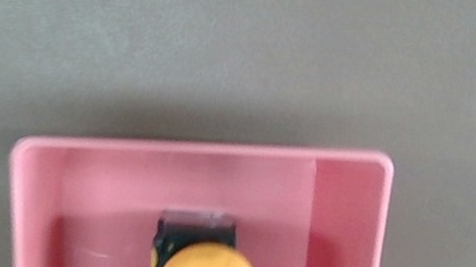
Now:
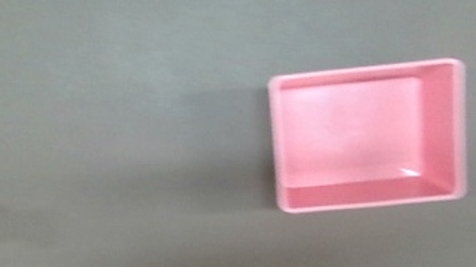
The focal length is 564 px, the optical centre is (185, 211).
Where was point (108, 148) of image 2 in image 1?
out of view
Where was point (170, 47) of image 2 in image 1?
out of view
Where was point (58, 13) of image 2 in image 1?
out of view
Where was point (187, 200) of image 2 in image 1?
out of view
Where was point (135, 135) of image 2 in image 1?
out of view
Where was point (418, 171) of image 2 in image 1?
out of view
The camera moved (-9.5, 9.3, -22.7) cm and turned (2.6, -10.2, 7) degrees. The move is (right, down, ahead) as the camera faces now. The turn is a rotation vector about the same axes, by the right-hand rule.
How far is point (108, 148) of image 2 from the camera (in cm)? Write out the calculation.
In image 1: out of view, so can't triangulate
Depth by eye ~ 52.6 cm
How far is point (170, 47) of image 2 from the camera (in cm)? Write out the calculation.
In image 1: out of view, so can't triangulate
Depth by eye ~ 50.7 cm
